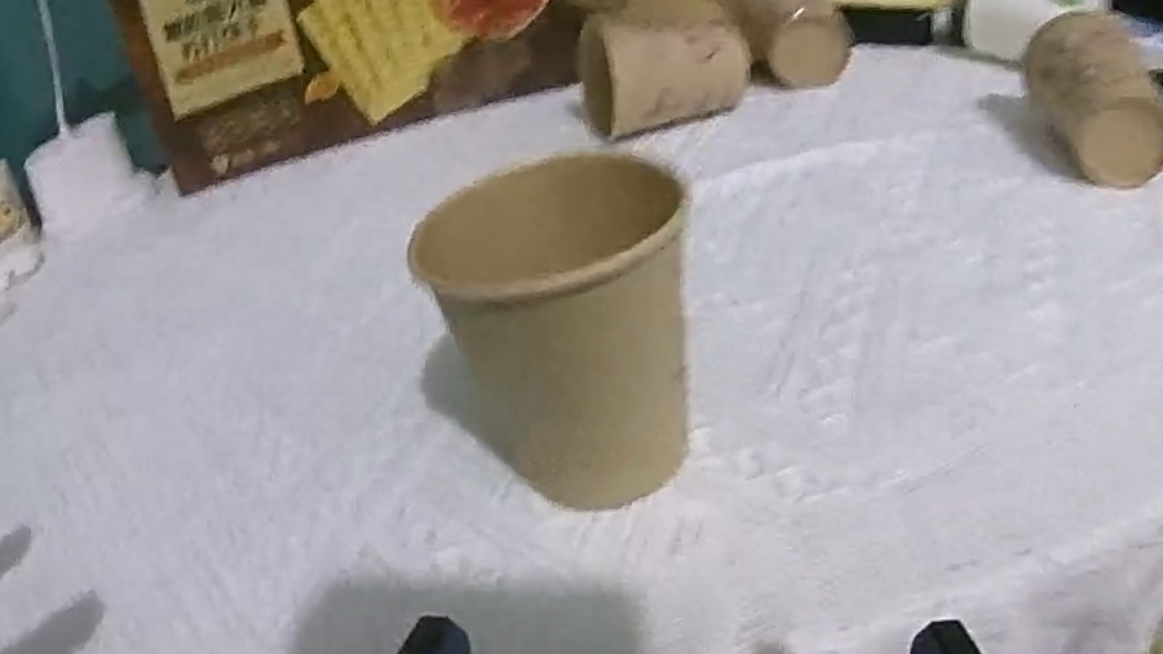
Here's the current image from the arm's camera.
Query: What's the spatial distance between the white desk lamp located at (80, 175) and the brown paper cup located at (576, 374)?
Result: Looks like 59.5 cm.
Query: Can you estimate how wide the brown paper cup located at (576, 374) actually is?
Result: 6.1 cm
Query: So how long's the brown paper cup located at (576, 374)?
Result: Around 10.1 cm long.
